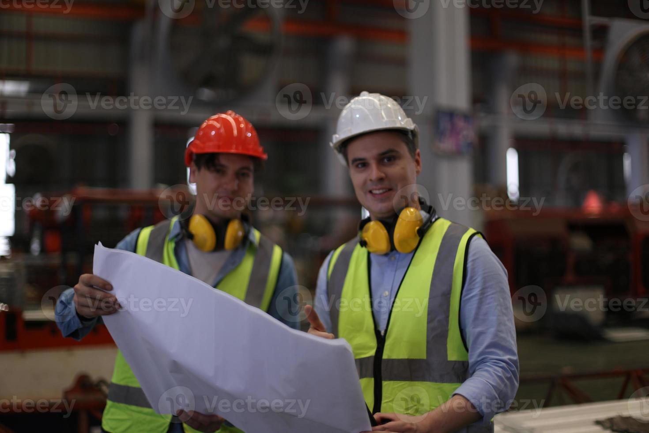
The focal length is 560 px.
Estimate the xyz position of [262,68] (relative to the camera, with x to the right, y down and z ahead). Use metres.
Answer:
(-0.71, -1.69, 6.44)

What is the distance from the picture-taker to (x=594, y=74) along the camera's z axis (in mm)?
3504

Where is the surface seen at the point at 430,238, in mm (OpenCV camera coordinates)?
(316, 66, 1680)

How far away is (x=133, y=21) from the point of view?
1184 cm

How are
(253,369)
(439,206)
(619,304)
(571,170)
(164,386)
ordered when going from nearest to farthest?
(253,369) → (164,386) → (439,206) → (619,304) → (571,170)

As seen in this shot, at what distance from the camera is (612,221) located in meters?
9.36

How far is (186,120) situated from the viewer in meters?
14.8

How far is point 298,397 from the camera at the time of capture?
3.84 feet

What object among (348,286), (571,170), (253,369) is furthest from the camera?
(571,170)

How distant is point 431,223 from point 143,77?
11766 millimetres

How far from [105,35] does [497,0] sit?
824cm

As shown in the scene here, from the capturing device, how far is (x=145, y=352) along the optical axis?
142 cm

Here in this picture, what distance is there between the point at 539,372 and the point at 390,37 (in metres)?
10.5

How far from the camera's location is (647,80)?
11.0ft

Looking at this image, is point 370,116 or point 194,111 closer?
point 370,116

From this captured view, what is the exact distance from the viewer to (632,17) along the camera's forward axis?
2971mm

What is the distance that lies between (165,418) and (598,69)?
3.20m

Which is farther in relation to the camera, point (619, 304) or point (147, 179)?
point (147, 179)

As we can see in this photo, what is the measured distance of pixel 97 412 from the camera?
10.4 ft

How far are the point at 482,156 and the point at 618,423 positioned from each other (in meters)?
16.0

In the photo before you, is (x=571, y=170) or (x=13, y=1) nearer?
(x=13, y=1)

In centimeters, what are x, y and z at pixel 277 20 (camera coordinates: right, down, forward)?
(-56, -229, 661)

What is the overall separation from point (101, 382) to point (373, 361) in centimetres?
230
